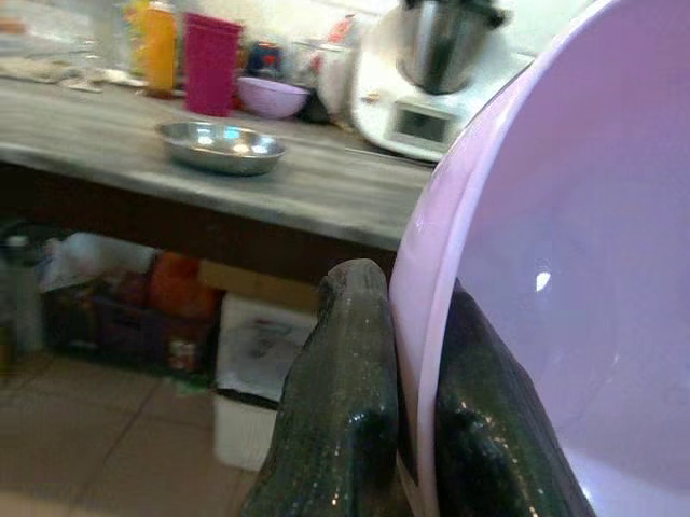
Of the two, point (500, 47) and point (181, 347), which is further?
point (181, 347)

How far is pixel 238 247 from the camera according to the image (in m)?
0.492

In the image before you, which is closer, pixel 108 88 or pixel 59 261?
pixel 108 88

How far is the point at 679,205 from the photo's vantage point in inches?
4.79

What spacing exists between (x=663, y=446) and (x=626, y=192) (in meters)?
0.079

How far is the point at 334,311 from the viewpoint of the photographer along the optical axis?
7.2 centimetres

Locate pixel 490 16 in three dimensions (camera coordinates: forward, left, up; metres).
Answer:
(0.794, -0.265, 0.431)

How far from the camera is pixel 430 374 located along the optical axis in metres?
0.060

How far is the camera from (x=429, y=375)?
0.061m

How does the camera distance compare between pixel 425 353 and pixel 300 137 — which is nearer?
pixel 425 353

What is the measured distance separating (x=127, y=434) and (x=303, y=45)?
98.2 cm

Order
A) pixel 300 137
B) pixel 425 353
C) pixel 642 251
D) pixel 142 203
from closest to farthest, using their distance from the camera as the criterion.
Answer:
pixel 425 353 < pixel 642 251 < pixel 142 203 < pixel 300 137

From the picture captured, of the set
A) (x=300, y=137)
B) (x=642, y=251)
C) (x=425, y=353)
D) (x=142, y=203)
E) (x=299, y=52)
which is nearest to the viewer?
(x=425, y=353)

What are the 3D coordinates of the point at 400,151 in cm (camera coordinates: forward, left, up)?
(80.6, -10.2, 18.6)

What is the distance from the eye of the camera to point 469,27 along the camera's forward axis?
778 millimetres

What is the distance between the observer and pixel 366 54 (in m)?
0.857

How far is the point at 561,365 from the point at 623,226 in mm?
45

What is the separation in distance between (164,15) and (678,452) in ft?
3.113

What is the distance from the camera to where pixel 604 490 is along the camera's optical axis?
0.129 m

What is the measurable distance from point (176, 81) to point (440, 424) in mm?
981

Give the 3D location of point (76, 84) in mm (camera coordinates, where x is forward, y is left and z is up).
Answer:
(780, 485, 301)

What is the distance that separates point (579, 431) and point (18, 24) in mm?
1286

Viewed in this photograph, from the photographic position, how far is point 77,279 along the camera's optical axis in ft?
3.642
